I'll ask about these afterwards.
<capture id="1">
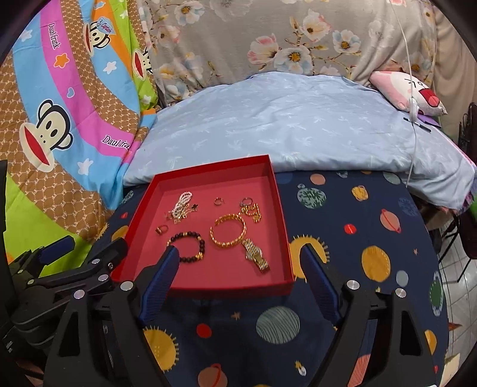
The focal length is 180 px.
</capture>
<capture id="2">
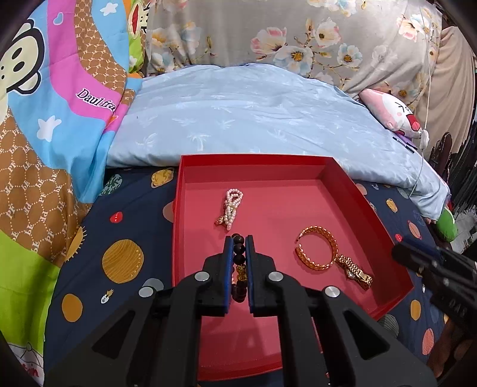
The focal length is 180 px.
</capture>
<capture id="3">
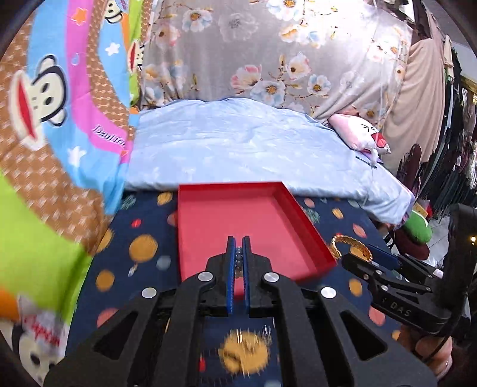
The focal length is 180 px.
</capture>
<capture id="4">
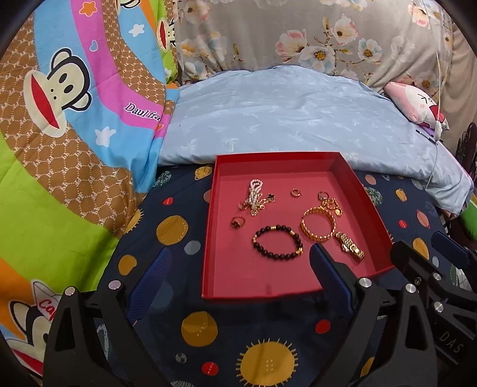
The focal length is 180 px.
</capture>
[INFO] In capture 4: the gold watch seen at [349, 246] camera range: 22.2 centimeters
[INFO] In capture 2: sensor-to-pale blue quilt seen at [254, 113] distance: 39.7 centimeters
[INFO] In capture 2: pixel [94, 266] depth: 15.1 centimeters
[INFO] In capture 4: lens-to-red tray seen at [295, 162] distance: 33.2 centimeters
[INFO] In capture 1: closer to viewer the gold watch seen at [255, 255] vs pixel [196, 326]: Pixel [196, 326]
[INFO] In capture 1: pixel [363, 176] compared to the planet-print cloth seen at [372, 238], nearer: The planet-print cloth seen at [372, 238]
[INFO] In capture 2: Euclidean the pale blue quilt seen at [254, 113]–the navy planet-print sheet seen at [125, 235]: 36.0 centimeters
